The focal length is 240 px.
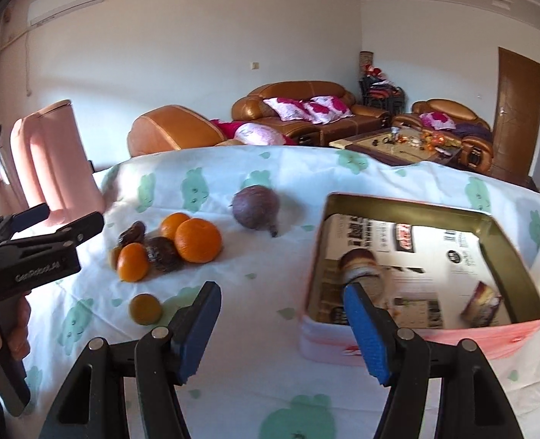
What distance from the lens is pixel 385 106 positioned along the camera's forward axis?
10.414ft

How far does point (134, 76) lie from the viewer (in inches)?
64.70

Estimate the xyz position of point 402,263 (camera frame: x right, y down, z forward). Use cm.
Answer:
(12.7, 4.2, 19.7)

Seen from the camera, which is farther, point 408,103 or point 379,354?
point 408,103

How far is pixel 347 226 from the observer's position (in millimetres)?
238

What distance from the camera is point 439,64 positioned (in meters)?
2.472

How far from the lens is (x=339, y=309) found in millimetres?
167

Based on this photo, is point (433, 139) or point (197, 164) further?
point (433, 139)

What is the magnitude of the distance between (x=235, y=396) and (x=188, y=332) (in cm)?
8.4

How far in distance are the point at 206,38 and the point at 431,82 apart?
3.529 m

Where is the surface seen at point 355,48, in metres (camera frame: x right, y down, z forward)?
(1.521, -3.175, 3.262)

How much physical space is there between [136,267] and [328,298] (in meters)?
0.179

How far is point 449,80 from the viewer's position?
2.501 m

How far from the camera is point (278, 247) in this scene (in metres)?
0.239

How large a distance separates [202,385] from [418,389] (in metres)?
0.134

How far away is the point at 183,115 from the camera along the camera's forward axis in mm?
1163

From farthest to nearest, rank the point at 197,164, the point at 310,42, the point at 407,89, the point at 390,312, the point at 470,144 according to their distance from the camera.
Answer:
the point at 407,89
the point at 310,42
the point at 470,144
the point at 197,164
the point at 390,312

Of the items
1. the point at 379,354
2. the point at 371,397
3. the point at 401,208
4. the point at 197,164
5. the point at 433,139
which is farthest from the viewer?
the point at 433,139

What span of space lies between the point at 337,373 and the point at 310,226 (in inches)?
6.52

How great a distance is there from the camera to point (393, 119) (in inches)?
113.40

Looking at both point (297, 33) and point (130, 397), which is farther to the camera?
point (297, 33)

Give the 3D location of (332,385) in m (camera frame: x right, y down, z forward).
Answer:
(0.039, 0.105, 0.119)

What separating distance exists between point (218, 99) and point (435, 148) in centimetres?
221.3
